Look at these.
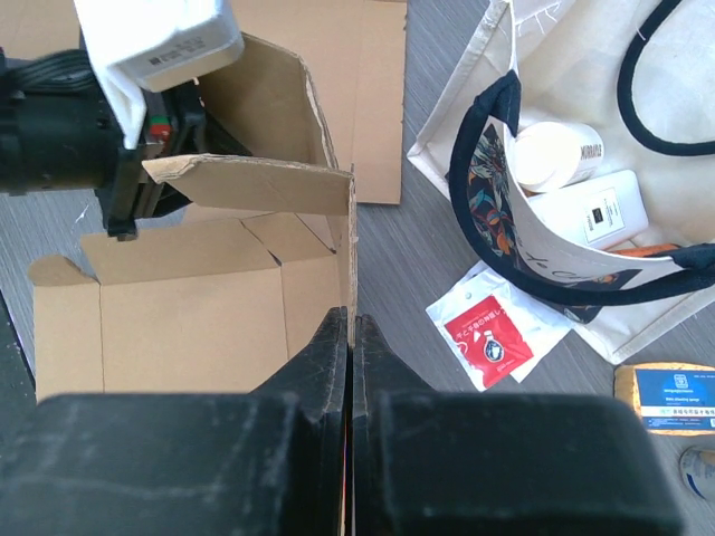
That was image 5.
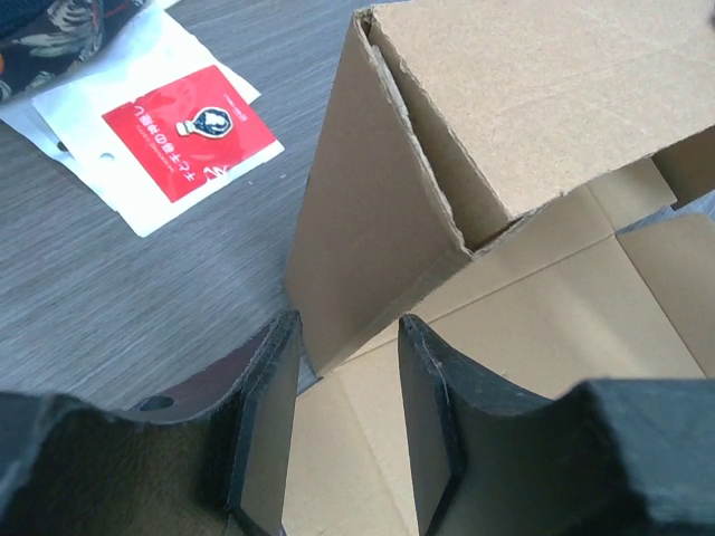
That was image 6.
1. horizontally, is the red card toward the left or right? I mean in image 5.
right
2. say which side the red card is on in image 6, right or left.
left
